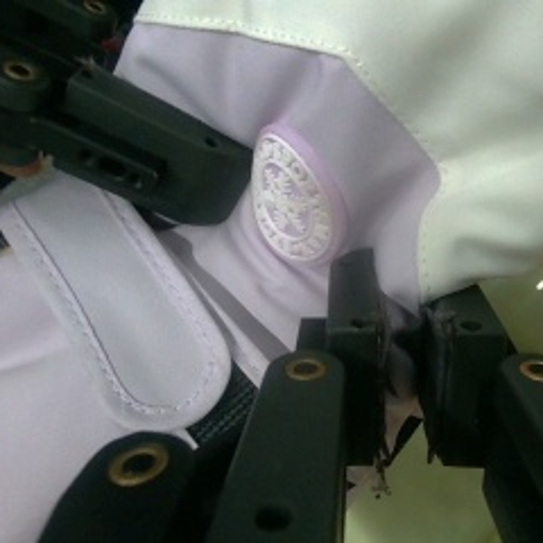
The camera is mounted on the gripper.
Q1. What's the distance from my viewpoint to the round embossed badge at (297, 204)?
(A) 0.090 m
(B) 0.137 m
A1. A

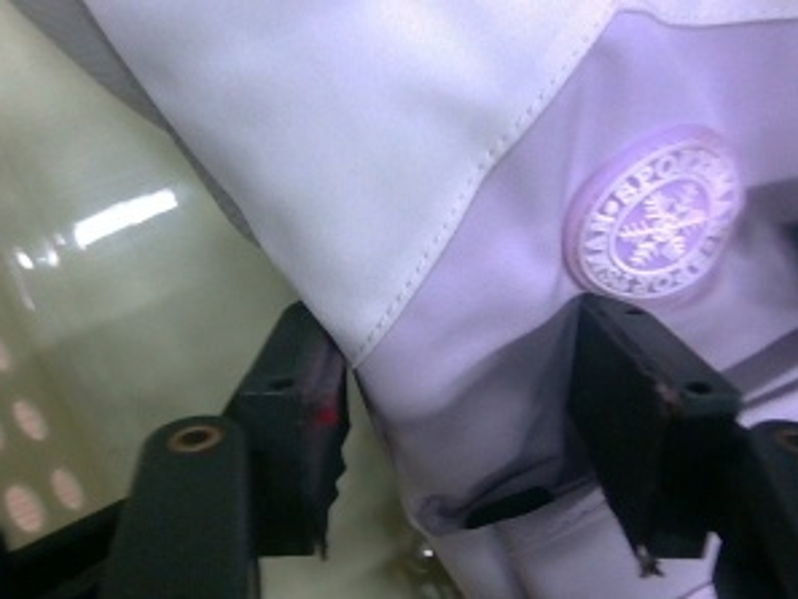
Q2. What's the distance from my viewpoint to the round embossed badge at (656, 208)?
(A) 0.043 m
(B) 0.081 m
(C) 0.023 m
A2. B

